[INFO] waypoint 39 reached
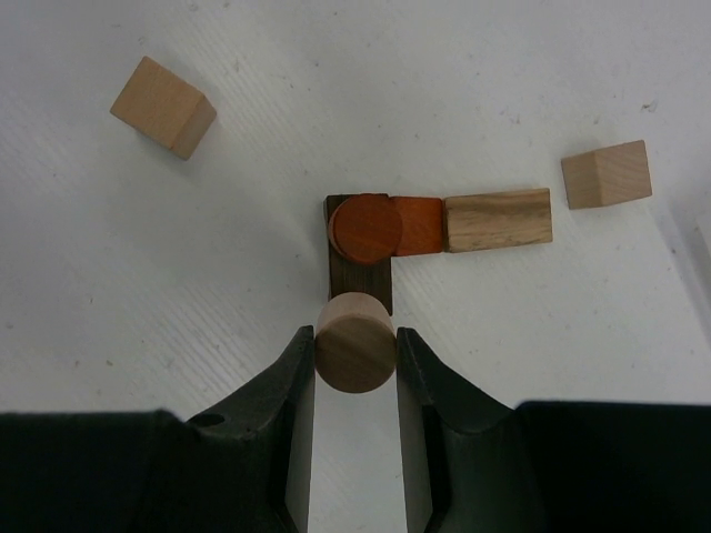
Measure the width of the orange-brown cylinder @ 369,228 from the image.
Something like 3.0 centimetres.
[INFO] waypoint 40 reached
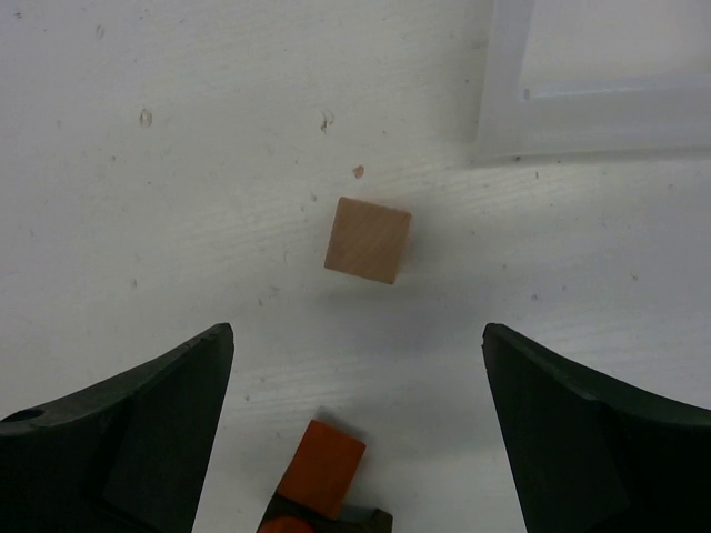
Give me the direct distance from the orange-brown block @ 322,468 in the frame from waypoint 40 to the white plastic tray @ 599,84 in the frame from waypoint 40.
I'd say 19.2 centimetres.
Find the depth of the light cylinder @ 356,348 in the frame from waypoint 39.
Looks like 14.3 centimetres.
